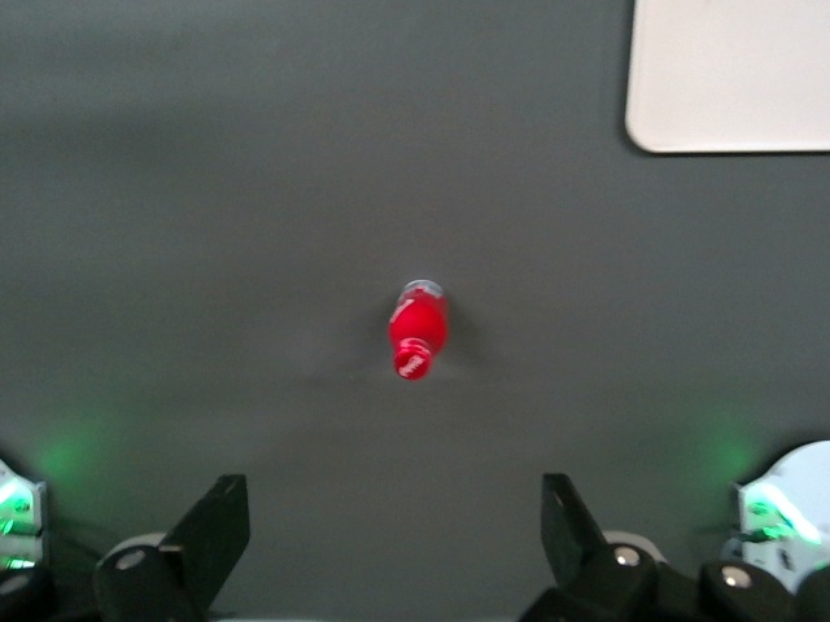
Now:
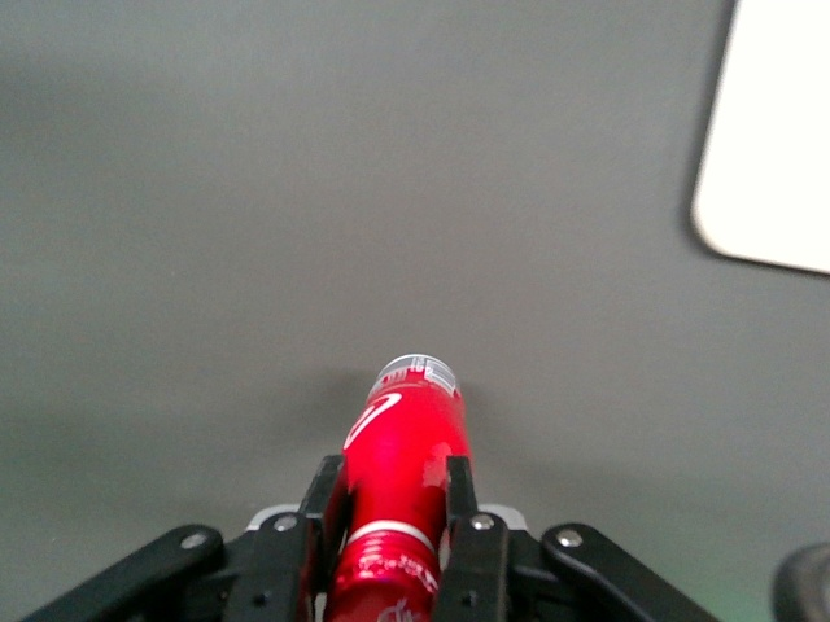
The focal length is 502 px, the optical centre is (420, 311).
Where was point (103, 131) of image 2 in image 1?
[207, 145]
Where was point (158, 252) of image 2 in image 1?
[258, 219]
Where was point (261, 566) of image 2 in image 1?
on the gripper
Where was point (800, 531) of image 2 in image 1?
[741, 350]
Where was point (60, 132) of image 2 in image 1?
[182, 151]
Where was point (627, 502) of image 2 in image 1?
[605, 344]
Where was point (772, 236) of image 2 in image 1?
[693, 132]
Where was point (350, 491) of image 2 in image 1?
moved
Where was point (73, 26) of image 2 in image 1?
[176, 78]
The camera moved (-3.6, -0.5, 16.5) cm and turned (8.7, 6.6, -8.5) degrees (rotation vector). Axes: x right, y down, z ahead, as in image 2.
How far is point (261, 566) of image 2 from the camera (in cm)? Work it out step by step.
In image 1: it moves with the camera, so can't triangulate
Estimated depth ~ 9.0 cm
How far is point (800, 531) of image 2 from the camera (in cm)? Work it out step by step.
In image 1: (741, 350)
Lens distortion: small
With the camera's turn undone = (741, 350) rotated by (-8.7, -6.6, 8.5) degrees = (659, 465)
Shift in x = 659 - 800 = -141 px
Pixels from centre = 659 - 420 = 239 px
Depth = (focal length * move right - pixels from centre * move ahead) / shift = (502 * (-3.6) - 239 * 16.5) / (-141) = (-1807.2 - 3943.5) / (-141) = -5750.7 / (-141) = 40.8 cm
